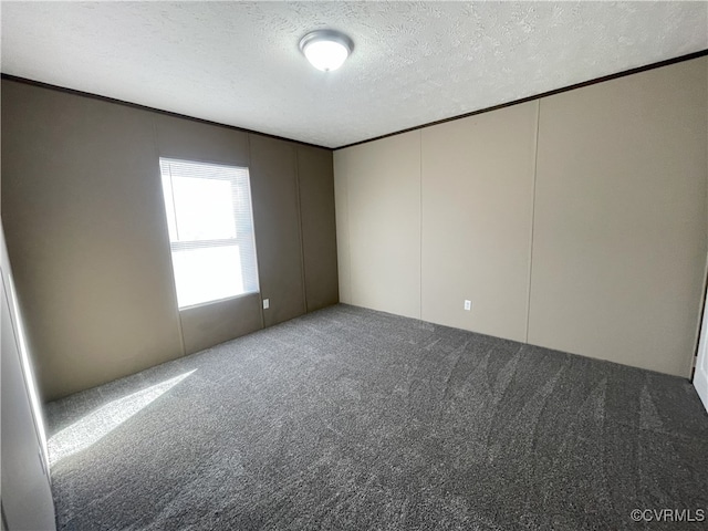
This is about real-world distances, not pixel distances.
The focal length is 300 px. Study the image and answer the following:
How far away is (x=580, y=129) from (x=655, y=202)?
862 millimetres

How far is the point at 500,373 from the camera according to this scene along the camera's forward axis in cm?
265

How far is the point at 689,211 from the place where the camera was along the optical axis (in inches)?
90.7

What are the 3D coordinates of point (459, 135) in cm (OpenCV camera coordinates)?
(120, -148, 337)

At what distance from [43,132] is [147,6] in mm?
1579

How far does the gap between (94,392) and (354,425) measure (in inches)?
90.6

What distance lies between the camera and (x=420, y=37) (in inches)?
72.1

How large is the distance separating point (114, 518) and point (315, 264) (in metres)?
3.41

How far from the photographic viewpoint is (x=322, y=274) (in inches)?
185

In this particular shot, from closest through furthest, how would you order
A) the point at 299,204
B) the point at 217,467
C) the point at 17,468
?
the point at 17,468
the point at 217,467
the point at 299,204

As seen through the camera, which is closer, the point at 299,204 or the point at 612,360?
the point at 612,360

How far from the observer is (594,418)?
2.03 metres

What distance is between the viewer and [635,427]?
193 centimetres

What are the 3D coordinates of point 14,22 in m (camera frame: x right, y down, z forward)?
(-1.81, -1.29, 1.58)

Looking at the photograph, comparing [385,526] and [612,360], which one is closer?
[385,526]

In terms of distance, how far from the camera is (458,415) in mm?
2115

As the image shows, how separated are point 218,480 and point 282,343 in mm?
1817

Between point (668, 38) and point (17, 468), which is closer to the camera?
point (17, 468)

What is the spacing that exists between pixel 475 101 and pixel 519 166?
2.59ft

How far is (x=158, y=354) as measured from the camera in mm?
3008

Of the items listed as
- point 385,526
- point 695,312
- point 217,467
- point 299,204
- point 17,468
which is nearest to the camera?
point 17,468

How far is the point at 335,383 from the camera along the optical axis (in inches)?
102

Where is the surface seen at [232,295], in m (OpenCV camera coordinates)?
(-1.47, 0.37, 3.60)
